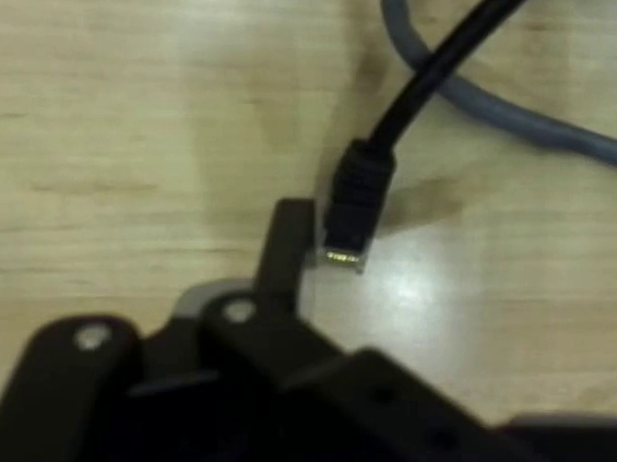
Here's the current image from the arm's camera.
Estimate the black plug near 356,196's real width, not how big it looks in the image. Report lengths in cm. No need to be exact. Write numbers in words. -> One centimetre
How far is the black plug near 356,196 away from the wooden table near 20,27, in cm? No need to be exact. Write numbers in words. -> Eight centimetres
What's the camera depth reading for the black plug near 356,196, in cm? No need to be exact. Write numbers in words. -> Eighteen centimetres
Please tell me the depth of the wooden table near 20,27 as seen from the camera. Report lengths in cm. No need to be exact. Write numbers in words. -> Seventeen centimetres
